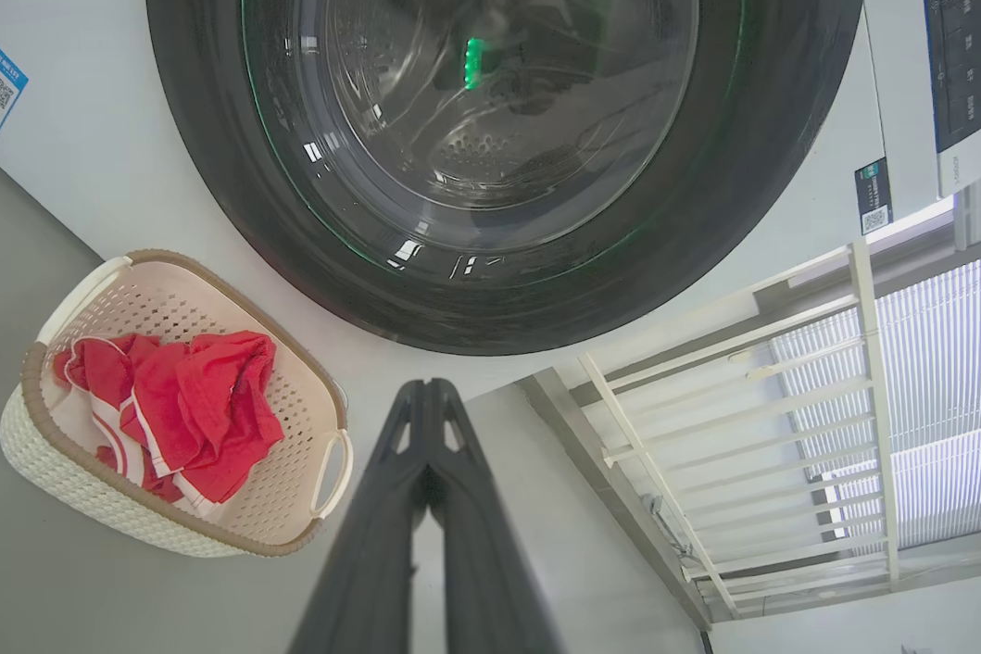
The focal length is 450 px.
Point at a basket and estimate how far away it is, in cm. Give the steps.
Location: (152, 295)
Edge pixels: (115, 528), (259, 311)
Apparent size = √((259 - 115)² + (528 - 311)²) = 260 px
Physical size ≈ 25.7 cm
Distance from the camera = focal length · physical size / apparent size = 450 · 25.7 / 260 = 44.5 cm
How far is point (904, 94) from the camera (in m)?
0.334
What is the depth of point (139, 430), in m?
0.412
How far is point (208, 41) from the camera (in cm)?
33.6
